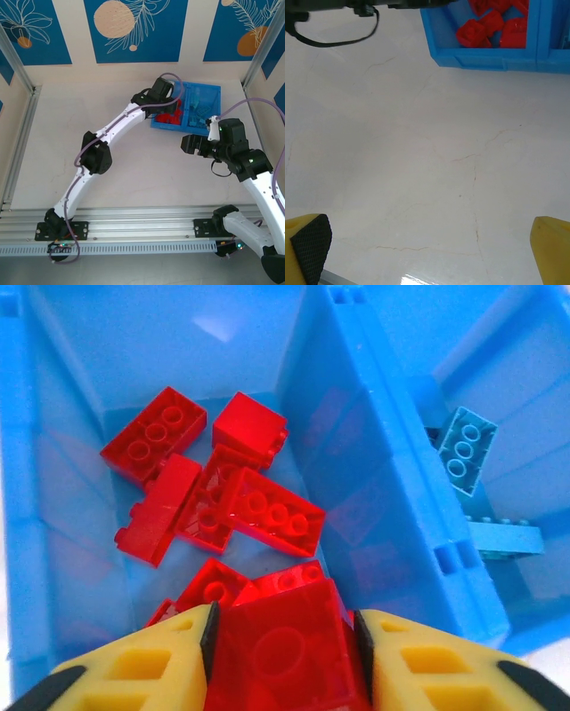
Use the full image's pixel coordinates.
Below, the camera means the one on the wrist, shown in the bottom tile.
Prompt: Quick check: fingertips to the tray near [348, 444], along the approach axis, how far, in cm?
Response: 11 cm.

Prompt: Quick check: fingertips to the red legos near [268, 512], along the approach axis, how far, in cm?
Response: 11 cm.

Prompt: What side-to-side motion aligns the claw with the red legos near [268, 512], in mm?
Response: 12 mm to the left.

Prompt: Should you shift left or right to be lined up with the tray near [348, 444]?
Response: Right.

